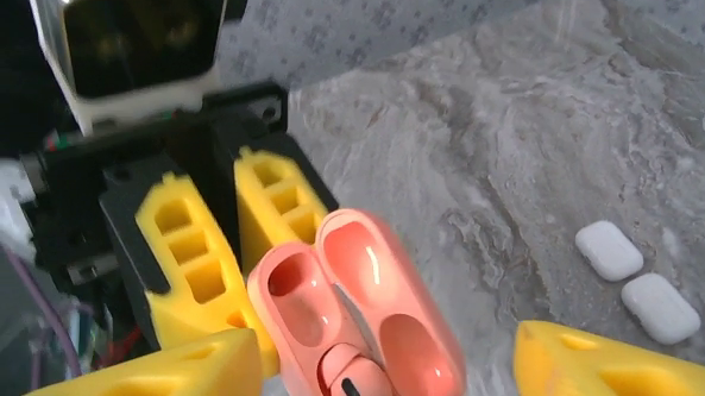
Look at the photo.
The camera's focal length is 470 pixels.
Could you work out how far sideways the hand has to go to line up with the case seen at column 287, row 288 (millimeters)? Left by 28 mm
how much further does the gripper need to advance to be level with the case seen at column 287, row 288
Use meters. Approx. 0.037 m
